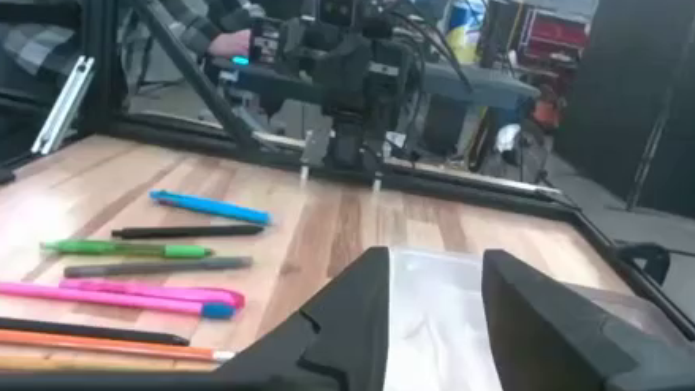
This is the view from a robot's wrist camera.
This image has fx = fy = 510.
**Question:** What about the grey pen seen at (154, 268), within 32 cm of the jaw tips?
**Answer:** No.

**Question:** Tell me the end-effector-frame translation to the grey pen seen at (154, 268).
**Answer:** 21.4 cm to the left; 17.2 cm down; 28.9 cm forward.

